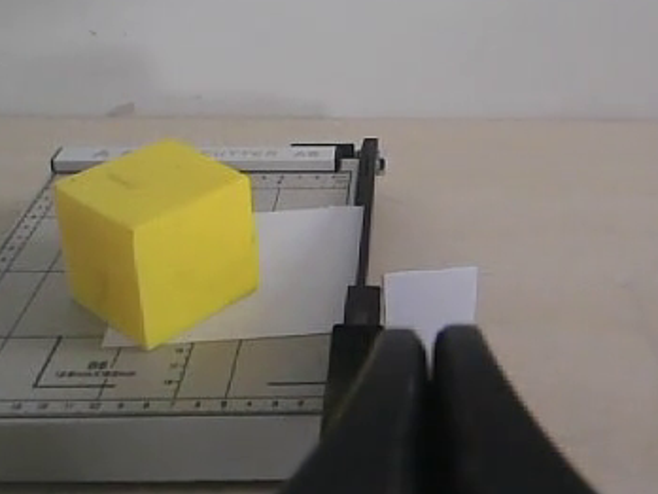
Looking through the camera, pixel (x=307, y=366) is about 16.0 inches away.
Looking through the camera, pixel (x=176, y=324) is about 16.8 inches away.
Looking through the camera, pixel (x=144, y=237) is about 15.5 inches away.
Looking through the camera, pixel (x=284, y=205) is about 20.4 inches away.
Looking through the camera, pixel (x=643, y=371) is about 17.6 inches away.
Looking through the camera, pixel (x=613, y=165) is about 24.8 inches away.
